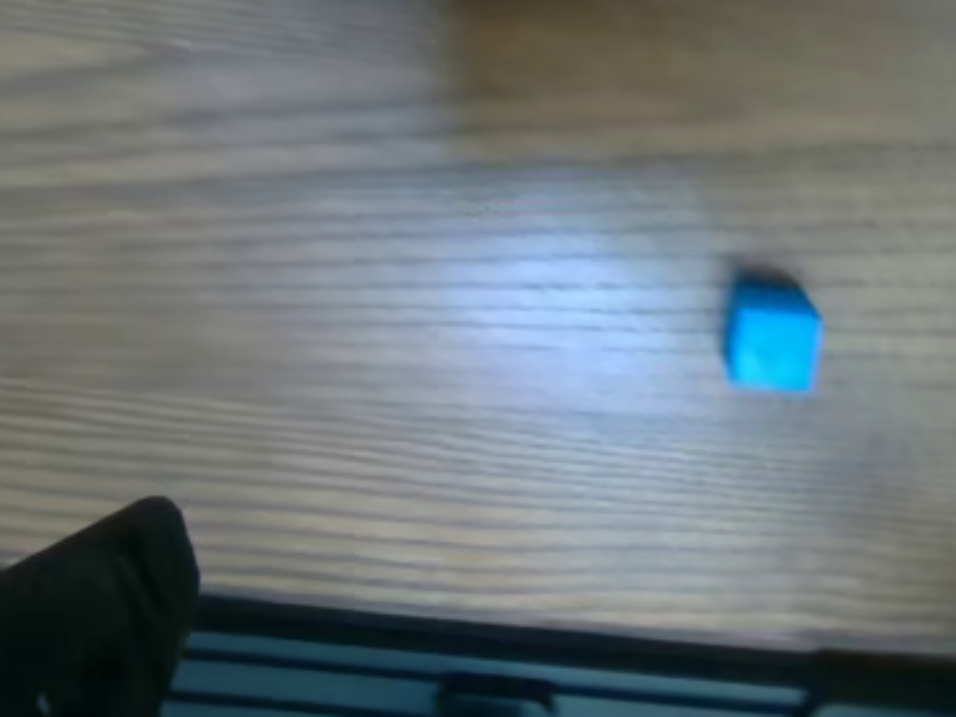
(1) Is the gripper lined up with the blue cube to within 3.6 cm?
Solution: no
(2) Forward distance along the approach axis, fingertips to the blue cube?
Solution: 15.2 cm
